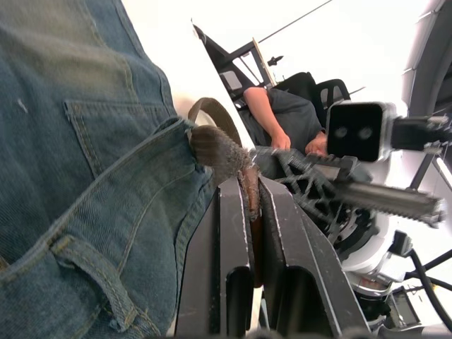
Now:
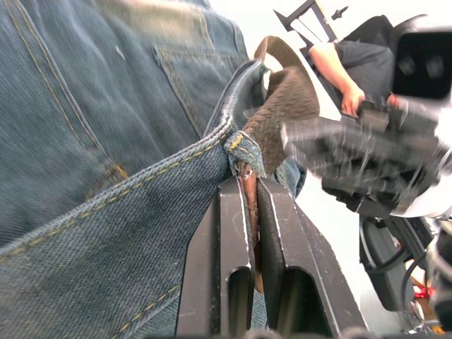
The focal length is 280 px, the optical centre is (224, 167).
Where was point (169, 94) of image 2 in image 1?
[75, 152]
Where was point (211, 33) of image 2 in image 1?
[136, 85]
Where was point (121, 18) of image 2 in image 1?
[32, 67]
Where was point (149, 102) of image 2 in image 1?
[48, 163]
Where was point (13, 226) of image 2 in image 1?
out of view
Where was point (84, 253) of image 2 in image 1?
out of view
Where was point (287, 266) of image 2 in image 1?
on the gripper
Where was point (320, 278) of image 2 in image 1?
on the gripper
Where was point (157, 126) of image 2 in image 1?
[54, 189]
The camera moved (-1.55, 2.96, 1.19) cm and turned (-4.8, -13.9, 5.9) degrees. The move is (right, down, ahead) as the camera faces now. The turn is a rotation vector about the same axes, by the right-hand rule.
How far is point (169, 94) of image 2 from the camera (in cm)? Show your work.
Match in image 1: (75, 152)
Lens distortion: small
With the camera's turn undone = (75, 152) rotated by (4.8, 13.9, -5.9) degrees = (151, 142)
Disparity in y = 142 − 94 = 48 px
Pixels from centre = 142 − 167 = -25 px
Depth = (focal length × move down − pixels from centre × move ahead) / disparity = (280 × 2.96 − (-25) × 1.19) / 48 = (828.8 − (-29.75)) / 48 = 858.55 / 48 = 17.9 cm
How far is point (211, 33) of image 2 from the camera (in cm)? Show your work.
Match in image 1: (136, 85)
Lens distortion: small
With the camera's turn undone = (136, 85) rotated by (4.8, 13.9, -5.9) degrees = (196, 69)
Disparity in y = 69 − 33 = 36 px
Pixels from centre = 69 − 167 = -98 px
Depth = (focal length × move down − pixels from centre × move ahead) / disparity = (280 × 2.96 − (-98) × 1.19) / 36 = (828.8 − (-116.62)) / 36 = 945.42 / 36 = 26.3 cm
